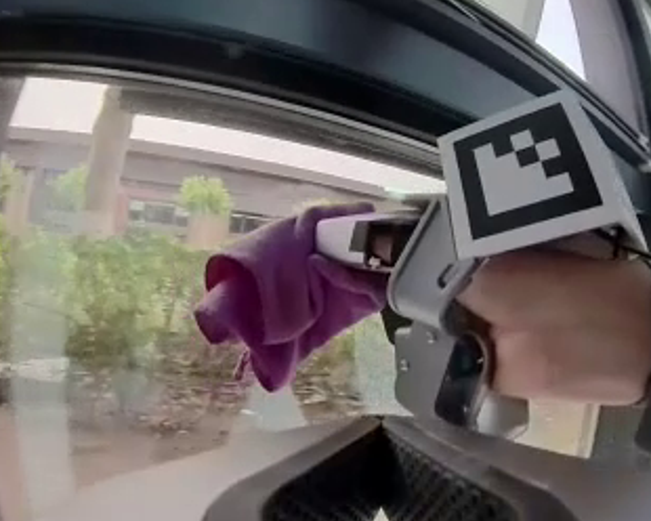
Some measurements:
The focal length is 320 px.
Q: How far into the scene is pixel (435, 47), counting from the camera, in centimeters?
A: About 22.4 cm.
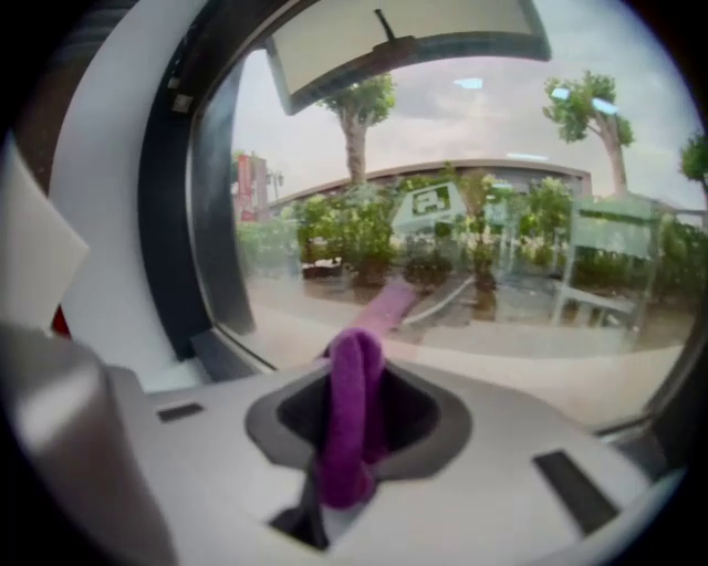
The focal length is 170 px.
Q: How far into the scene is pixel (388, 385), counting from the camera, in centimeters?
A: About 8.5 cm.
